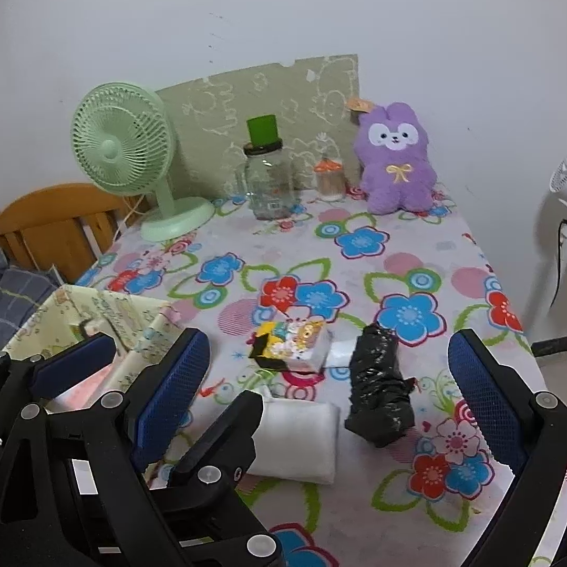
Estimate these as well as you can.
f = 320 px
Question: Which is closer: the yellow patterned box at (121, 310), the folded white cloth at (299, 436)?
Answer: the folded white cloth

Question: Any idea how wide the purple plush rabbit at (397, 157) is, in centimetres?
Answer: 12.6cm

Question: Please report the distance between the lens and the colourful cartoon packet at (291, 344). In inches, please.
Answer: 11.5in

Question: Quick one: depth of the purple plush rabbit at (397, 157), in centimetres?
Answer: 53.4cm

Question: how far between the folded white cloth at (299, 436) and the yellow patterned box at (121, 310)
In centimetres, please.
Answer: 21.3cm

